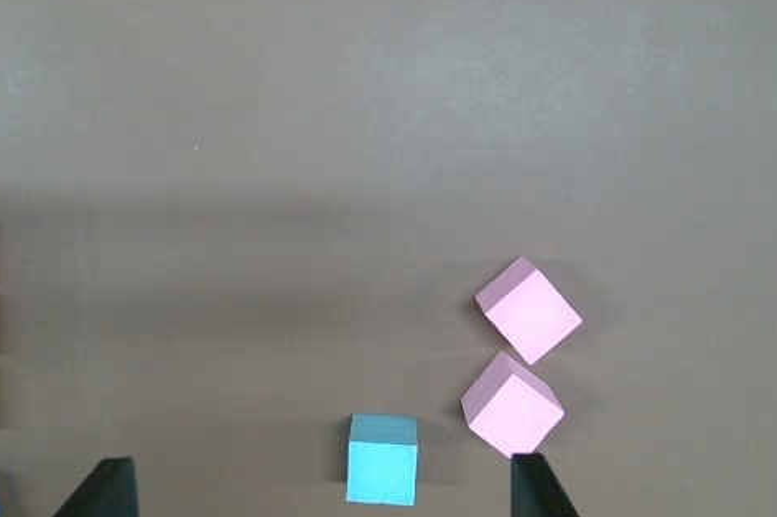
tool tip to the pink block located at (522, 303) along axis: 37.0 centimeters
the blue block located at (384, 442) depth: 56.8 centimeters
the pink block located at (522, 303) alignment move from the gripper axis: right: 14.5 centimeters; down: 4.4 centimeters
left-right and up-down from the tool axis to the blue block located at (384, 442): right: 2.9 centimeters; down: 17.4 centimeters
